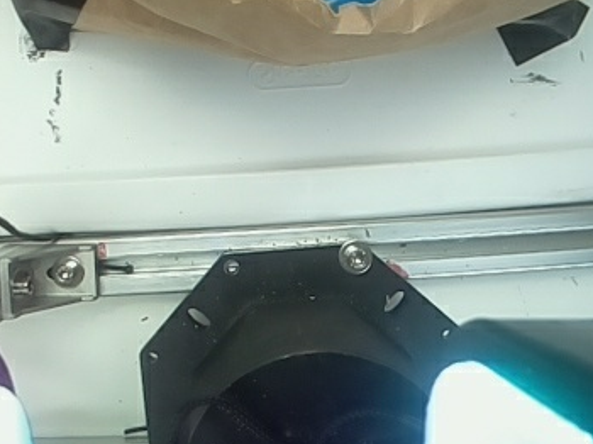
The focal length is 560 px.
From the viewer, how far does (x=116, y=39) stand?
28.7cm

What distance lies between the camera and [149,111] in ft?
0.953

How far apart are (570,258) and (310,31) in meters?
0.221

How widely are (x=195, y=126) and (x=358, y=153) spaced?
88 mm

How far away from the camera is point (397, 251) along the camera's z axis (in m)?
0.308

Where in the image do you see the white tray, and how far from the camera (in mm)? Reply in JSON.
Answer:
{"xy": [368, 126], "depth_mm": 303}

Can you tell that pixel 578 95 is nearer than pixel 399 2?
No

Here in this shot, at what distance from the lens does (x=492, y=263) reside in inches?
12.34

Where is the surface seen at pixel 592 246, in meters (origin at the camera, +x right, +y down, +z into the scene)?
(0.158, 0.013, 0.318)

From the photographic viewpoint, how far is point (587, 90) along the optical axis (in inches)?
12.39

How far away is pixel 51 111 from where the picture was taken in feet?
0.934

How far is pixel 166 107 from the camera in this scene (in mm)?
291

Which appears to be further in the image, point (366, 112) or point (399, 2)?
point (366, 112)

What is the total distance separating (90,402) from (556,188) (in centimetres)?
28.9

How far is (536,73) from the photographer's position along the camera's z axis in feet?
1.022

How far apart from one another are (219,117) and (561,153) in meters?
0.183

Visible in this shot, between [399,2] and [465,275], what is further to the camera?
[465,275]

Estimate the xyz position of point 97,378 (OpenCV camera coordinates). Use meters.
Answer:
(-0.117, 0.094, 0.325)
